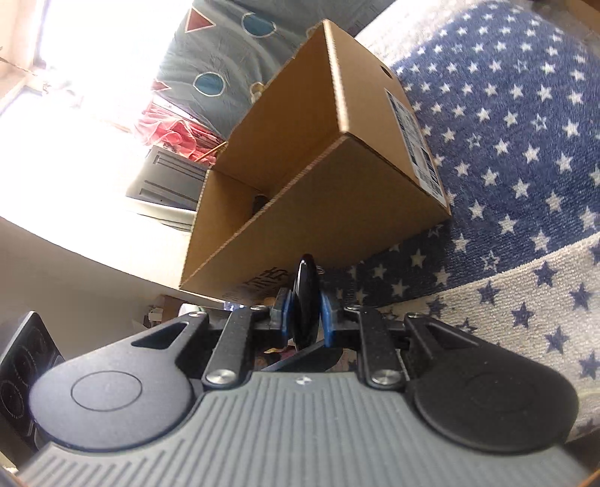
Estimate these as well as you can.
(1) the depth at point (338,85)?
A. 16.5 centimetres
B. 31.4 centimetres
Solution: A
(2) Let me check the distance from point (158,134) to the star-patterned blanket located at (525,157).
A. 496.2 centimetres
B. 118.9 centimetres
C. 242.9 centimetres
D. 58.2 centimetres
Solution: C
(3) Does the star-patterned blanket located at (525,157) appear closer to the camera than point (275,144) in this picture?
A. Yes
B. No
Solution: A
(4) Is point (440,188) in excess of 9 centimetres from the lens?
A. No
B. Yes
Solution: B
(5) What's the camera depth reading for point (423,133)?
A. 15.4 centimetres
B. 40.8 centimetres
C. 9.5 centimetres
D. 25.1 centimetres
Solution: D
